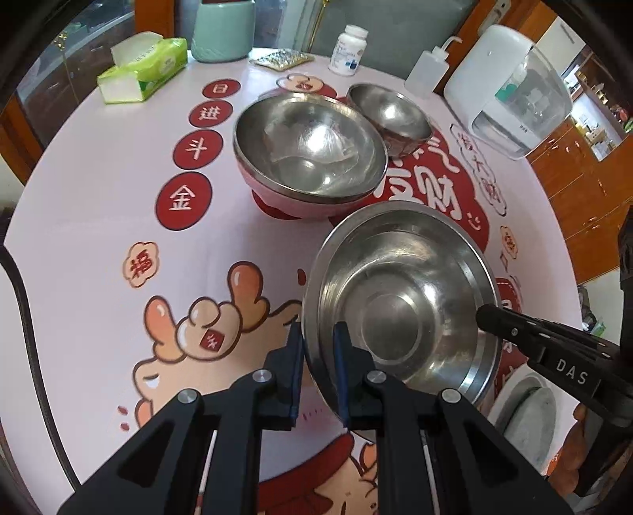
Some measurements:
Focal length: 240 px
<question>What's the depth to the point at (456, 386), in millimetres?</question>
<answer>138 mm</answer>
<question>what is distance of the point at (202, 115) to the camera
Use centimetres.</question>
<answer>23.1 cm</answer>
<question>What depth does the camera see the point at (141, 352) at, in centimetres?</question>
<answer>14.2 cm</answer>
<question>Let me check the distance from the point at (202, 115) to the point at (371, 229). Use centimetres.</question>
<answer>25.1 cm</answer>
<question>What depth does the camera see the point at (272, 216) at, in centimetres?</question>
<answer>20.6 cm</answer>
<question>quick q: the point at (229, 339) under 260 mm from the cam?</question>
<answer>yes</answer>
